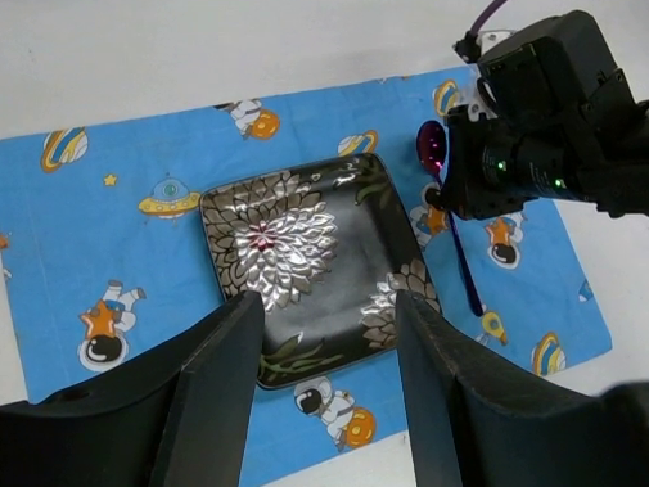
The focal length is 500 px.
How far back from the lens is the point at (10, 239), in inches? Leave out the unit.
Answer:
17.4
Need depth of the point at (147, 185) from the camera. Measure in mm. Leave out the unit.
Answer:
479
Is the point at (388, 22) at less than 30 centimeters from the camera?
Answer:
No
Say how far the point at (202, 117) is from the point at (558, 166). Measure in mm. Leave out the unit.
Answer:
341
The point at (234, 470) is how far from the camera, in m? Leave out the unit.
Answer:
0.117
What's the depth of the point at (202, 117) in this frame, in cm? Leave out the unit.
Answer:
51.0
